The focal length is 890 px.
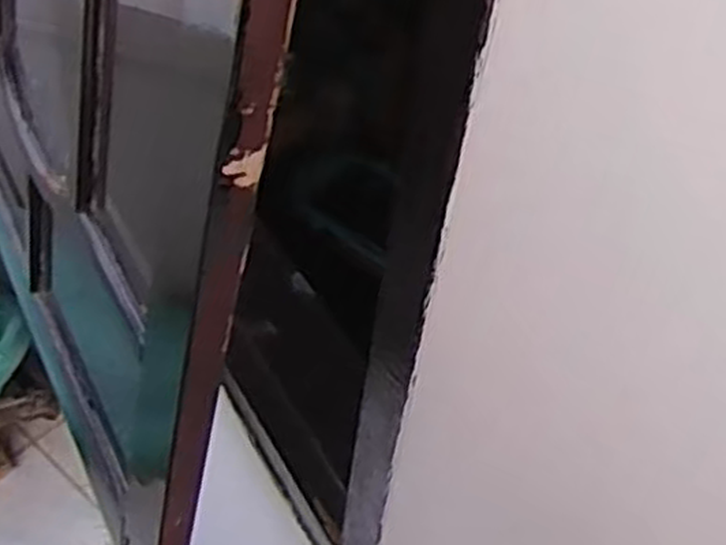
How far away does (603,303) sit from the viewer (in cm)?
44.1

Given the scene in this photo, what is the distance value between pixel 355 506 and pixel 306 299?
1.096ft

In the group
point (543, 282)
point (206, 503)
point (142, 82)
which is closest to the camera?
point (543, 282)

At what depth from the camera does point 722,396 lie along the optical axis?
0.43 m

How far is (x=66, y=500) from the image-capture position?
1.63 m

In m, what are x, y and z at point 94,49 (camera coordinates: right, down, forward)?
(-0.178, -0.148, 0.587)

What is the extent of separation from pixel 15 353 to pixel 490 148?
1.23 m

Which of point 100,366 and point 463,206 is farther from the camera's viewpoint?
point 100,366

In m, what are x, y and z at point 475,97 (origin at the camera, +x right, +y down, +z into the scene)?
(0.052, -0.081, 0.415)

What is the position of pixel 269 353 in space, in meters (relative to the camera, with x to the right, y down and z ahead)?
(-0.100, 0.086, 0.950)

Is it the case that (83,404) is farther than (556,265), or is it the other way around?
(83,404)

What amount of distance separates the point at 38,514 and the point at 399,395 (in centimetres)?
125.3

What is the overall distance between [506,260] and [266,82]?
0.499 feet

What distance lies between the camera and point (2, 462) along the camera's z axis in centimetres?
167.9

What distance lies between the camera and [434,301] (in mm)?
506

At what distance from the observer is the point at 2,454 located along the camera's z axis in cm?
168.2

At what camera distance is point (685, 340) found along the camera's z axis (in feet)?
1.39

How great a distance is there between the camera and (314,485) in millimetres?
815

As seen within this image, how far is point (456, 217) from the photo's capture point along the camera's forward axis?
18.24 inches

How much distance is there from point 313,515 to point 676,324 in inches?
19.21

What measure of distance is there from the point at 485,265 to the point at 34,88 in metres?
0.54

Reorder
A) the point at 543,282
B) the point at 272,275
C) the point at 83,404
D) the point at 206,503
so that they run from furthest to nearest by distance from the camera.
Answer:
1. the point at 206,503
2. the point at 272,275
3. the point at 83,404
4. the point at 543,282

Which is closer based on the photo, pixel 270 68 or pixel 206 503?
pixel 270 68
